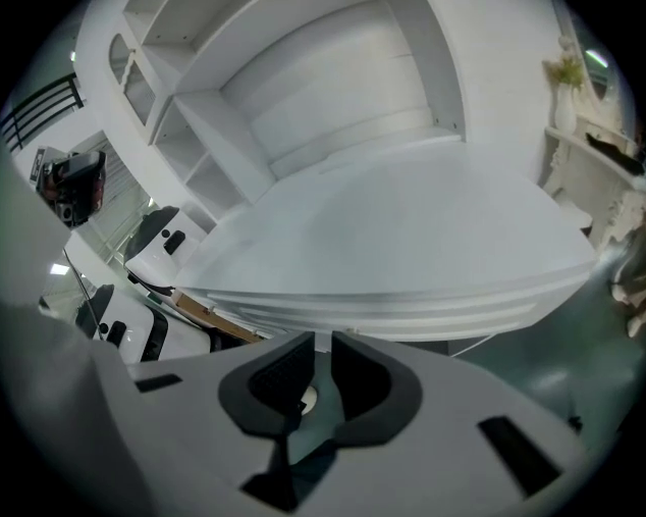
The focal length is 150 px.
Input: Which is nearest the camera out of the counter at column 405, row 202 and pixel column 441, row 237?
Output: Pixel column 441, row 237.
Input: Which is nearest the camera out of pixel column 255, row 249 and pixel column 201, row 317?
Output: Pixel column 255, row 249.
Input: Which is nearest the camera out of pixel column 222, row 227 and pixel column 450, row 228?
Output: Pixel column 450, row 228.
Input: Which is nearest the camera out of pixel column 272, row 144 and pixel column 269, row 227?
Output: Pixel column 269, row 227.
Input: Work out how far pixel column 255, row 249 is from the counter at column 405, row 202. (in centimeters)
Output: 27.2 cm.
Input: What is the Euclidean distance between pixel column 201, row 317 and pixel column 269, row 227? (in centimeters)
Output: 68.4 cm.
